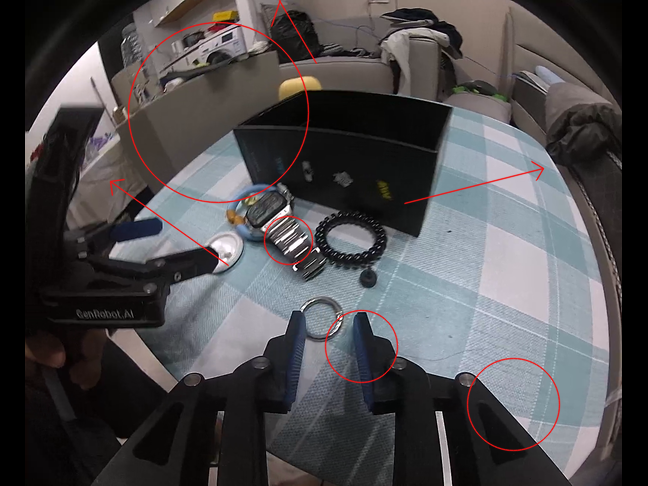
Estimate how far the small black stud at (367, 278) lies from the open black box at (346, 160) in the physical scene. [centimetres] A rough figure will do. 8 cm
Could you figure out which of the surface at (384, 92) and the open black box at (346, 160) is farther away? the surface at (384, 92)
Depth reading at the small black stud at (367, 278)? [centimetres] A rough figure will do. 15 cm
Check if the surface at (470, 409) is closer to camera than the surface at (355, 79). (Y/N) Y
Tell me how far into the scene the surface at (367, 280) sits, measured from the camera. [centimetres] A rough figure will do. 15 cm
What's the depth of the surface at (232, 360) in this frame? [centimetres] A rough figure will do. 13 cm
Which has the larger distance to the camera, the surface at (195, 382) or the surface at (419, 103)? the surface at (419, 103)
